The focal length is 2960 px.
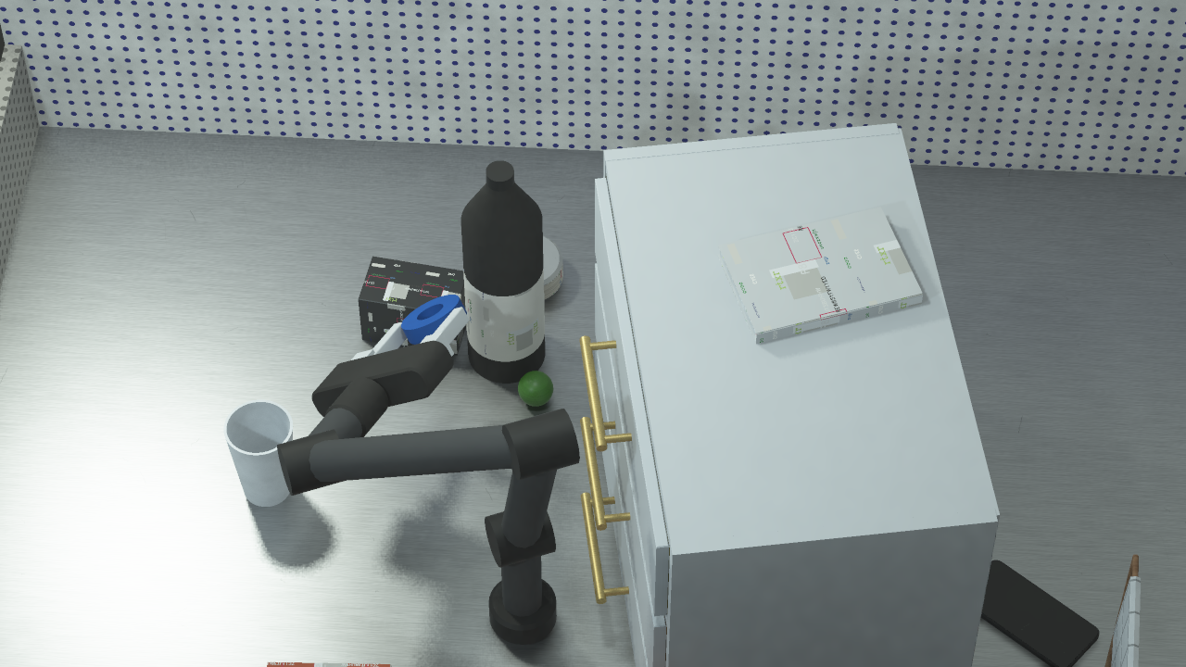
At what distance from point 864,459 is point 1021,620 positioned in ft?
1.52

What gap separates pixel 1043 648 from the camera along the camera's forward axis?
310.9 centimetres

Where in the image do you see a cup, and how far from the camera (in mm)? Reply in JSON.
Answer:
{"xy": [258, 449], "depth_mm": 3237}

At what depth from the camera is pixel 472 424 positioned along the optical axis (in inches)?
130.05

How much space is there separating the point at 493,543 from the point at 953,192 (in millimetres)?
826

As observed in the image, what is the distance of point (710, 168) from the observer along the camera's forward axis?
117.52 inches

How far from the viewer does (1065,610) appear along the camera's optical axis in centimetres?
314.0

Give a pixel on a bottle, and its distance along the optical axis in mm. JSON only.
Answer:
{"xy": [503, 278], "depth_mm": 3194}

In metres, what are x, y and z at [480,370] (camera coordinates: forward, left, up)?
(3.338, 0.127, -0.041)

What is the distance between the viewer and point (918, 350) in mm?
2839

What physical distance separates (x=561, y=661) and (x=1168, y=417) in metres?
0.75

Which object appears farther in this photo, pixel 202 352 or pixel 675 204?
pixel 202 352

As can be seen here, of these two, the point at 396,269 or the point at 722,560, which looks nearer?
the point at 722,560

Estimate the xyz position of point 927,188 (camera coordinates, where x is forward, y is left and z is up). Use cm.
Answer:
(352.2, -39.8, 17.3)

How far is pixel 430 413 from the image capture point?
3.31 m

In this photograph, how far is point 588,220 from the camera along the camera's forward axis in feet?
11.45

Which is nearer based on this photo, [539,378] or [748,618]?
[748,618]

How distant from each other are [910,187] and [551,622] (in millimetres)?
598

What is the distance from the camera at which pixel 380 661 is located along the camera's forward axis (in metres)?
3.11
